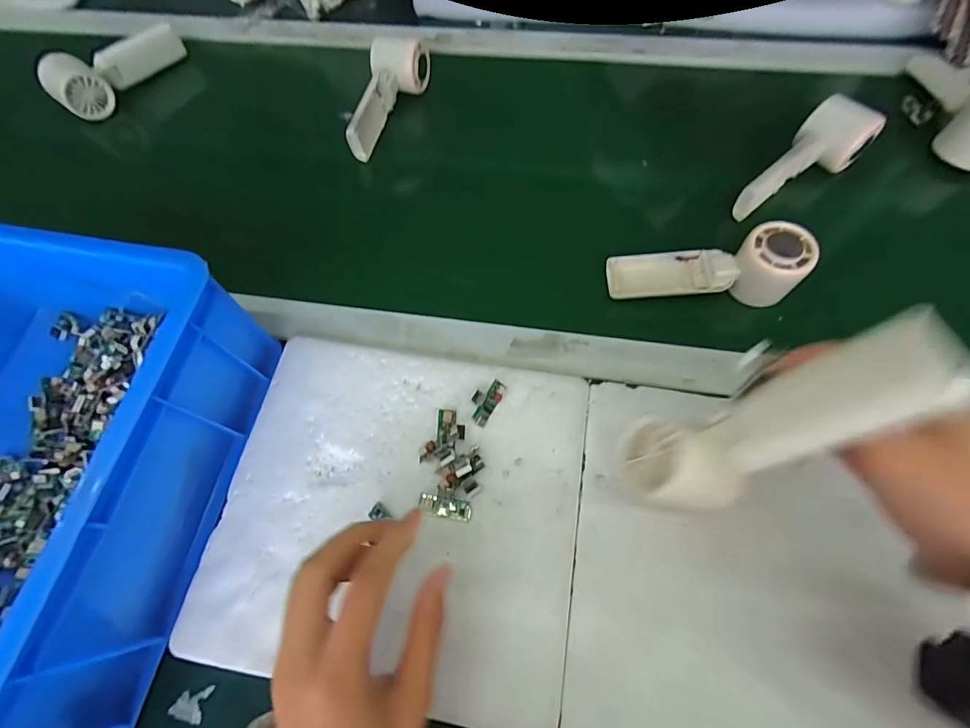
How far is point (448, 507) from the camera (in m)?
0.324
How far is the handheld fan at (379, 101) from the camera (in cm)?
50.4
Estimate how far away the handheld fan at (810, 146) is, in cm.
44.7
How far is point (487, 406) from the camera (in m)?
0.355
